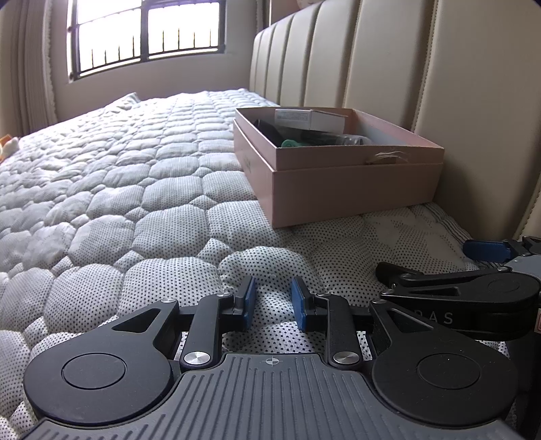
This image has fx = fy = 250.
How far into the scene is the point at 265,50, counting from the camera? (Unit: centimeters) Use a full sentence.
From the viewpoint of this photo, the point at 265,50 is 86.4 centimeters away.
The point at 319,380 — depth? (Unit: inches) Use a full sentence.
The point at 319,380 has a depth from the camera of 2.1 inches.
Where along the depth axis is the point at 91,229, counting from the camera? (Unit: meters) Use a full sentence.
Looking through the camera, the point at 91,229 is about 0.201 meters away.
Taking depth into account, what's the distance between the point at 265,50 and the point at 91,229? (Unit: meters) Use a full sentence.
As the crow flies, the point at 265,50 to the point at 91,229 is 0.987 meters.
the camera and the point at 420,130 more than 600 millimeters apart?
Nope
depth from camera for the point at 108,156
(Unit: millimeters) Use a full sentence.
Looking through the camera, the point at 108,156 is about 377 millimeters away.
